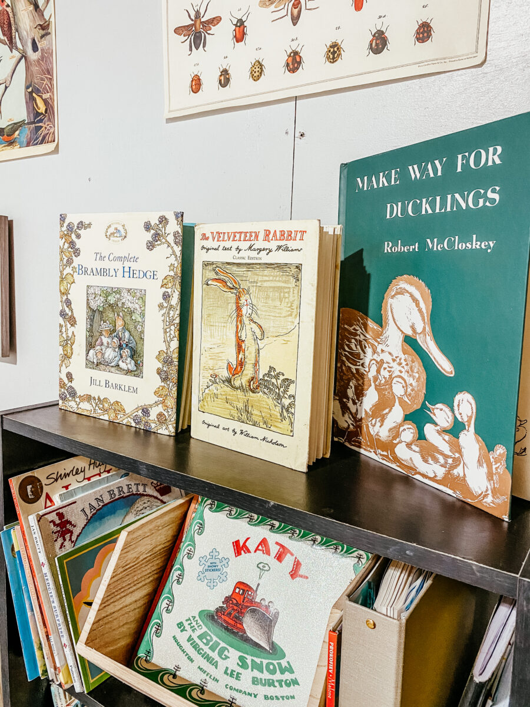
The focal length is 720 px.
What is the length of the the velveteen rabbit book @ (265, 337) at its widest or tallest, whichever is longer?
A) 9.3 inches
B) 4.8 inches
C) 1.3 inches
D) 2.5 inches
A) 9.3 inches
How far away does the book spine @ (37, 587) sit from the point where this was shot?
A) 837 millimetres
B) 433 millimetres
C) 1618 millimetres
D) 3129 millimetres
A) 837 millimetres
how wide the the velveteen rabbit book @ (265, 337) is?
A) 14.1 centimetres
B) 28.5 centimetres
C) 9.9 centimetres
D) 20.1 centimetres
A) 14.1 centimetres
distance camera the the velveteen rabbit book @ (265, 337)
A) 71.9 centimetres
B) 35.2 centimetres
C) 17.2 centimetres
A) 71.9 centimetres
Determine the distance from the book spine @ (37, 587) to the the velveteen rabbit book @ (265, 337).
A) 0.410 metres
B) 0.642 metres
A) 0.410 metres
